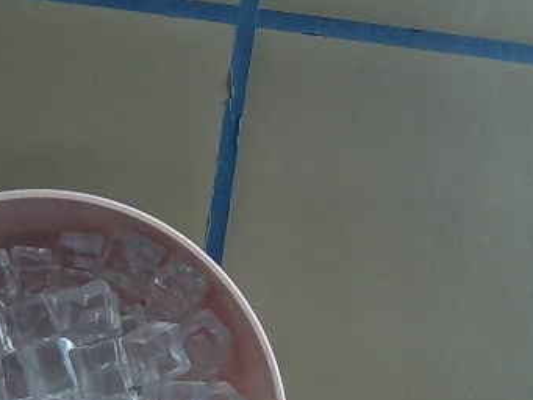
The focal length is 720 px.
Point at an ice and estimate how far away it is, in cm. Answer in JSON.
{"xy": [155, 349], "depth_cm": 33.2}
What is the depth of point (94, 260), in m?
0.34
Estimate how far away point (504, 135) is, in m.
0.39
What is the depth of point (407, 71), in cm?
38.4
